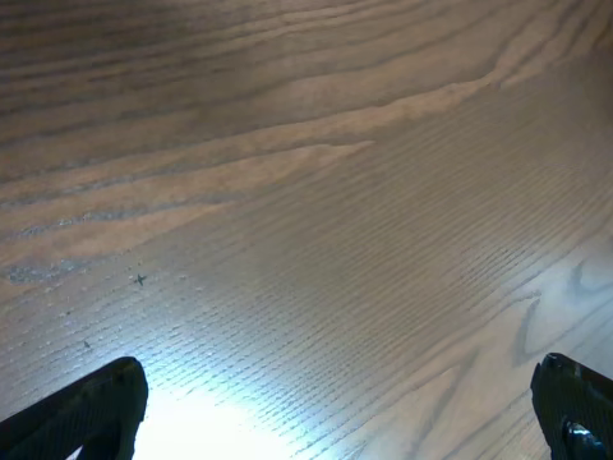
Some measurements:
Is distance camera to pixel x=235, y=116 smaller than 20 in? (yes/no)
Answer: Yes
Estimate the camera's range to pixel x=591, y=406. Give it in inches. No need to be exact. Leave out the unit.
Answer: 3
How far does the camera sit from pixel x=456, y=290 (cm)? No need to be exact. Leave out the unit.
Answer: 31
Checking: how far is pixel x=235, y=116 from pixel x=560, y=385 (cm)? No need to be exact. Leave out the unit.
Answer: 21
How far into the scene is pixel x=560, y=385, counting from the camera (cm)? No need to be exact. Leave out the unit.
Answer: 8
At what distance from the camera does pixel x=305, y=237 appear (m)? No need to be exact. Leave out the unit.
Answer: 0.26
